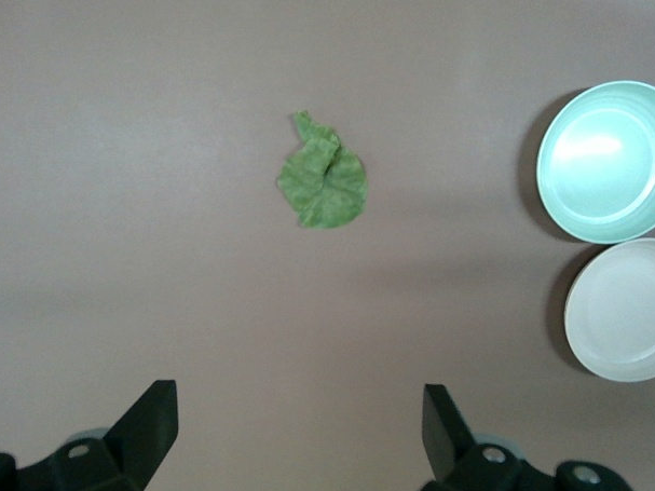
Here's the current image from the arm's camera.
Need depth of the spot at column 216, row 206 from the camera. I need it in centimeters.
52.9 centimeters.
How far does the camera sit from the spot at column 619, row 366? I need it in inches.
22.6 inches.
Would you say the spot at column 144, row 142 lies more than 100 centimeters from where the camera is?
Nope.
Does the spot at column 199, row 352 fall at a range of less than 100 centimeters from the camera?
Yep.
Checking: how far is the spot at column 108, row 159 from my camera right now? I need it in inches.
20.2 inches.
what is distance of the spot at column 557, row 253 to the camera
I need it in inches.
22.0 inches.
